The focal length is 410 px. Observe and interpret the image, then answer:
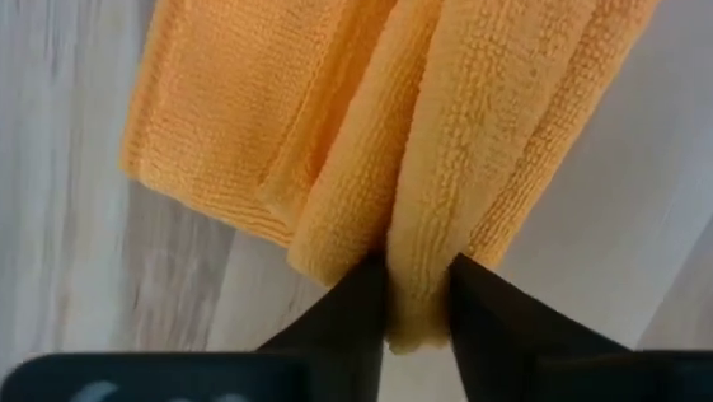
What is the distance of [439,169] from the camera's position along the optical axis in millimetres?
88

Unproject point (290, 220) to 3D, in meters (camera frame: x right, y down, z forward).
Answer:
(-0.018, 0.005, 0.115)

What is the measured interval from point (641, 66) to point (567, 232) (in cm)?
4.9

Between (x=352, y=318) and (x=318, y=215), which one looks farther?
(x=318, y=215)

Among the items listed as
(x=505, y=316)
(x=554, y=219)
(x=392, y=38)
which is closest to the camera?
(x=505, y=316)

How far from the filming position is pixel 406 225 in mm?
92

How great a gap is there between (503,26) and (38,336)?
0.571ft

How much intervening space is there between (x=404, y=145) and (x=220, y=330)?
0.09 meters

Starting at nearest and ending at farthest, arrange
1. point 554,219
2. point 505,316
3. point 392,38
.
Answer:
point 505,316
point 392,38
point 554,219

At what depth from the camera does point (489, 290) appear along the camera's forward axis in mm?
78

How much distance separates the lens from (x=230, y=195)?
11.6 centimetres

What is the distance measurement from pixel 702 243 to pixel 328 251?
0.361 feet

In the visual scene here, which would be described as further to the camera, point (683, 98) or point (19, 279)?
point (19, 279)

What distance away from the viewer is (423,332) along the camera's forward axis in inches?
3.77

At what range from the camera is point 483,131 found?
8.7cm

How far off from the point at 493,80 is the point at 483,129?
0.033 feet

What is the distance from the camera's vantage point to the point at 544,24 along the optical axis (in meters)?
0.08

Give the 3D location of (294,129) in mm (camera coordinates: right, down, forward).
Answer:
(-16, -19, 110)

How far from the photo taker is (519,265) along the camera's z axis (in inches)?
4.86

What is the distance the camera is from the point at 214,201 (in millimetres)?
117

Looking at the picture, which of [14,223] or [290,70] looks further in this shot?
[14,223]

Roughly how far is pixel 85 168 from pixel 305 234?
7.6cm

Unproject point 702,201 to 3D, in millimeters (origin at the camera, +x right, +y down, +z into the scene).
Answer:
(99, 0, 113)
